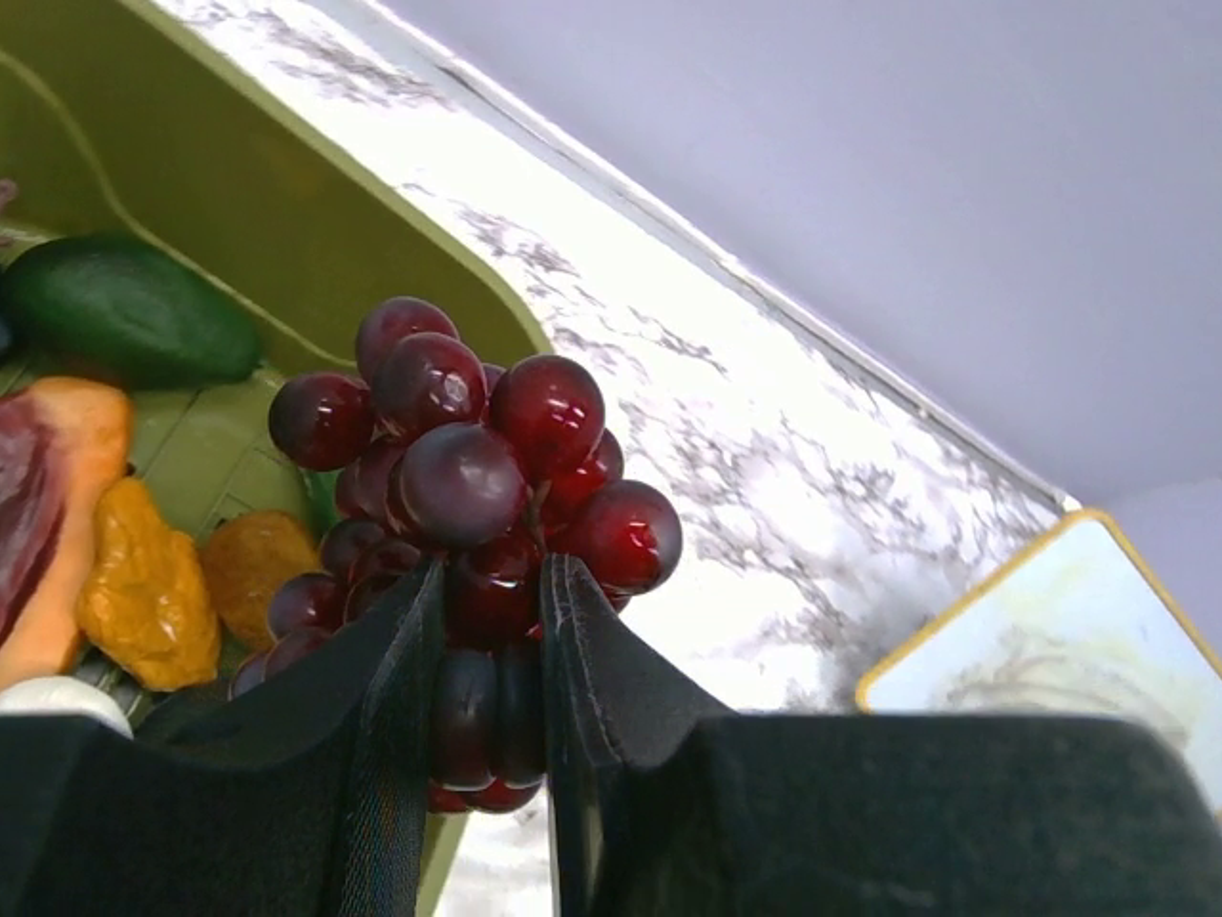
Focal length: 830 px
Would the food at 147,619 make it through a 1.3 inches-wide passage? no
Let me know the depth of the food at 147,619. A rough figure will do. Reply in plain English. The z-distance from the camera to the food at 147,619 is 12 inches.
Please estimate the real-world length of the food at 147,619, taking its longest visible dimension. A rough figure will do. Reply in plain English. In real life, the food at 147,619 is about 3 inches long.
